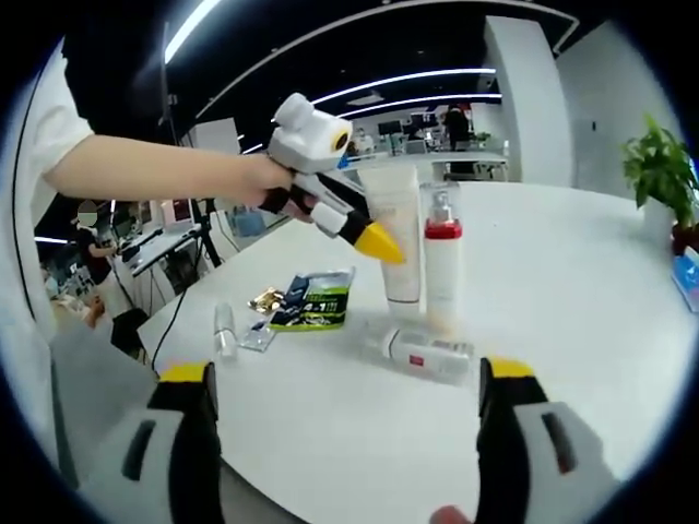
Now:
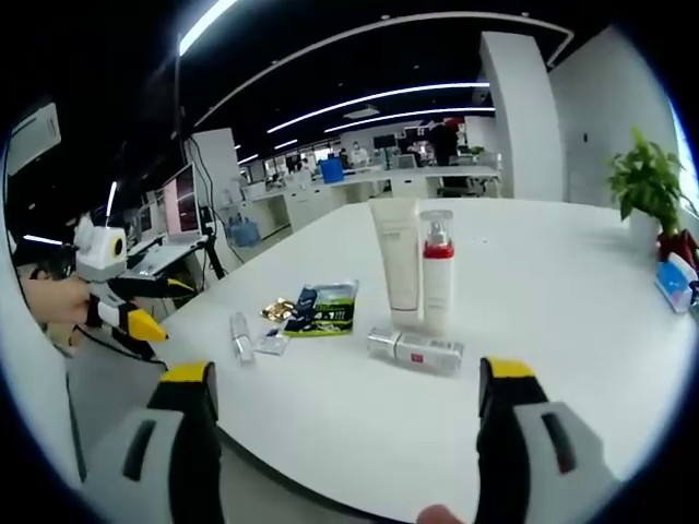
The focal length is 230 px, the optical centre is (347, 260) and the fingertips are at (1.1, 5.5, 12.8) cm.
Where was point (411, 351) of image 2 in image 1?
[410, 352]
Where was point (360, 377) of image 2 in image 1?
[350, 380]
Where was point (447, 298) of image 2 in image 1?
[453, 288]
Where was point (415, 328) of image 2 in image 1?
[416, 323]
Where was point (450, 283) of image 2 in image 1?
[457, 269]
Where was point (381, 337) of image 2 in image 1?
[376, 334]
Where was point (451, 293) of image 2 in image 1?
[458, 281]
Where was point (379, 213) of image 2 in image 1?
[373, 184]
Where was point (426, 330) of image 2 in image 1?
[429, 326]
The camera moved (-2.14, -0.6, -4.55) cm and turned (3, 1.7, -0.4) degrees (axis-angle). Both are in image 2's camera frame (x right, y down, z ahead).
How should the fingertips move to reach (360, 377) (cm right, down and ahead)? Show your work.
Same point in image 1: (350, 380)
Lens distortion: small
With the camera's turn undone = (350, 380) rotated by (-3, -1.7, 0.4) degrees = (342, 396)
Parallax in y = 396 - 377 = 19 px
Pixels from centre = 396 - 260 = 136 px
Depth = (focal length * move down - pixels from centre * move ahead) / parallax = (230 * (-0.6) - 136 * (-4.55)) / 19 = (-138 - (-618.8)) / 19 = 480.8 / 19 = 25.3 cm
Right of the camera ≈ 1.6 cm
Down from the camera ≈ 14.2 cm
Offset = (right, down, depth) - fingertips = (1.6, 14.2, 25.3) - (1.1, 5.5, 12.8) = (0.5, 8.7, 12.5) cm
Would the fingertips close on that exact spot? no
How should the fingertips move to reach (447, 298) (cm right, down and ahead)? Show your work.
Same point in image 1: (453, 288)
Lens distortion: small
With the camera's turn undone = (453, 288) rotated by (-3, -1.7, 0.4) degrees = (445, 301)
Parallax in y = 301 - 298 = 3 px, too small to triangulate
Depth by eye ≈ 26.4 cm
Right of the camera ≈ 12.4 cm
Down from the camera ≈ 4.7 cm
Offset = (right, down, depth) - fingertips = (12.4, 4.7, 26.4) - (1.1, 5.5, 12.8) = (11.3, -0.8, 13.6) cm
Would the fingertips close on that exact spot? no
